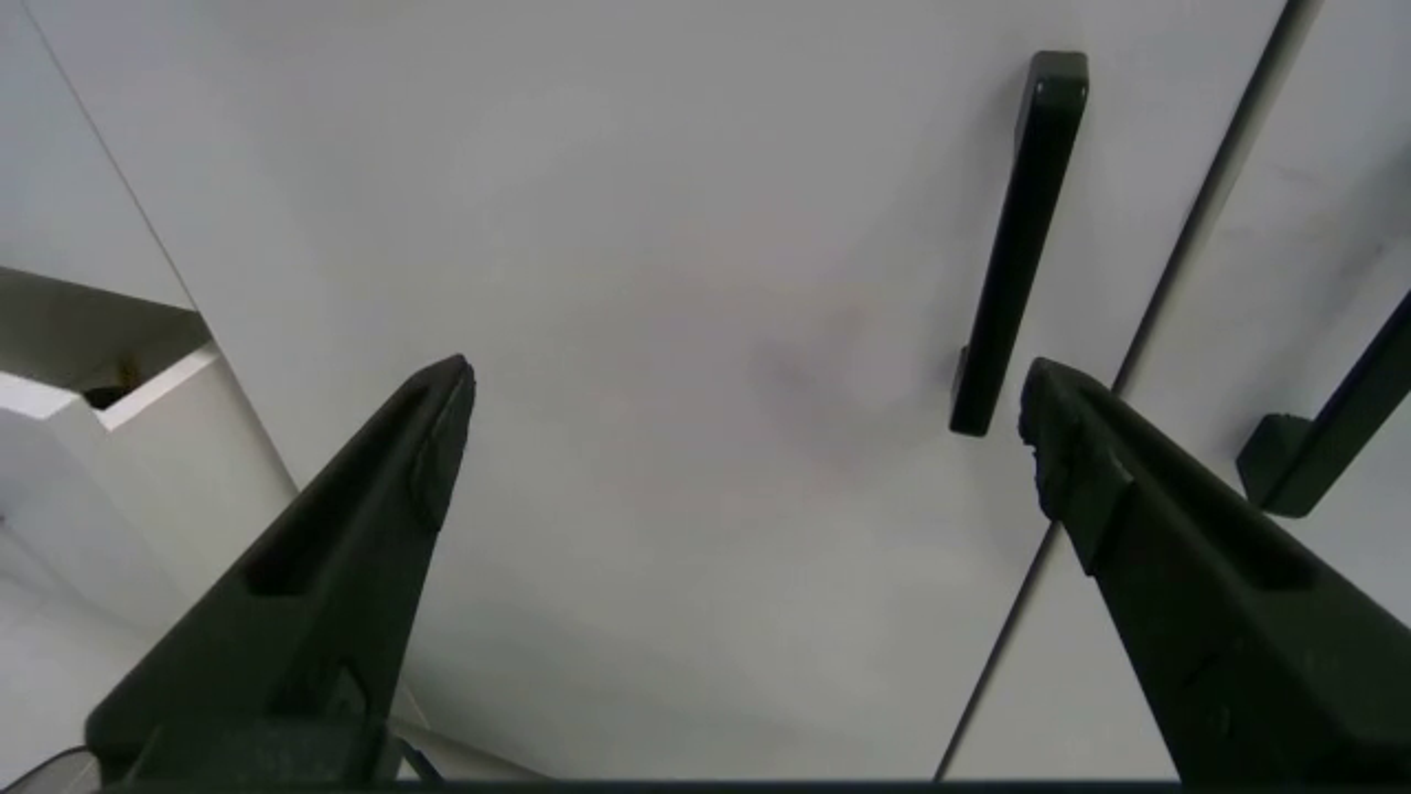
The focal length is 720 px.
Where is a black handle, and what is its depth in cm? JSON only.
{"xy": [1054, 87], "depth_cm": 15.3}
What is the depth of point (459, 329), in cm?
28.4
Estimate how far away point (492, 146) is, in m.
0.227
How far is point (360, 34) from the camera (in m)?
0.218
